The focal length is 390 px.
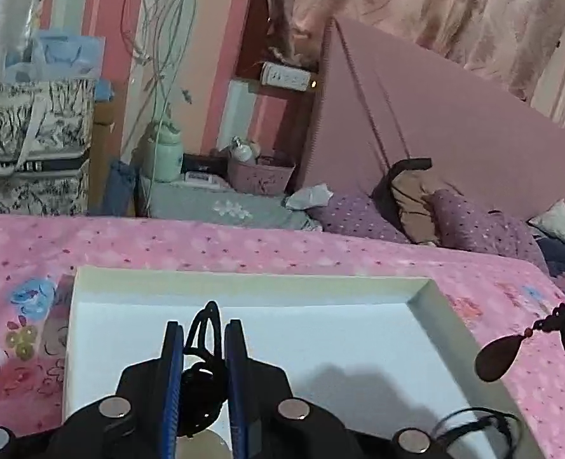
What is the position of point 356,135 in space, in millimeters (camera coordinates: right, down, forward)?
(232, -281, 1162)

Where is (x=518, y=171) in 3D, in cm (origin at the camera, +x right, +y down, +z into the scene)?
(109.3, -26.1, 154.4)

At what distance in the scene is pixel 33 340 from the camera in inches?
8.08

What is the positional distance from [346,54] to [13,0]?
893 mm

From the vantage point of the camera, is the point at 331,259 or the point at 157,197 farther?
the point at 157,197

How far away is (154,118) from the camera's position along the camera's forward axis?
3.463ft

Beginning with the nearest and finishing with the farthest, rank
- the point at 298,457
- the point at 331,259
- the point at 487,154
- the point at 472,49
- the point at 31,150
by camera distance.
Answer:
the point at 298,457, the point at 331,259, the point at 31,150, the point at 472,49, the point at 487,154

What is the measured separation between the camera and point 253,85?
43.62 inches

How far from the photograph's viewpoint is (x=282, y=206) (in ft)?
3.755

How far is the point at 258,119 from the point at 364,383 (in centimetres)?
100.9

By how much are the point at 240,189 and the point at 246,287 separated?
2.872ft

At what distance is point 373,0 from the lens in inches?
42.06

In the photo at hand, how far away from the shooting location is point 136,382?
0.080m

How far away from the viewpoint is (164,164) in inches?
41.78

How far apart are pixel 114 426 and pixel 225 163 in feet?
3.786

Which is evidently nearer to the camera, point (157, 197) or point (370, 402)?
point (370, 402)

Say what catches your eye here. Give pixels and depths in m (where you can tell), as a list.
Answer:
- black cord (206, 325)
- shallow tray (419, 302): 0.383 m
- dark teardrop pendant (498, 363)

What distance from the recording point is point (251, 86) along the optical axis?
3.636 feet
